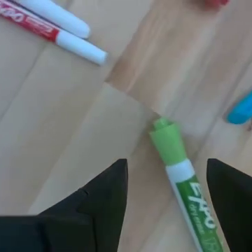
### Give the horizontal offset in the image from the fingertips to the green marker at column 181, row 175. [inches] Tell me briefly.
From here, 0.5 inches right.

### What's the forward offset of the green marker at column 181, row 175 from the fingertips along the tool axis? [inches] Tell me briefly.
Around 0.9 inches forward.

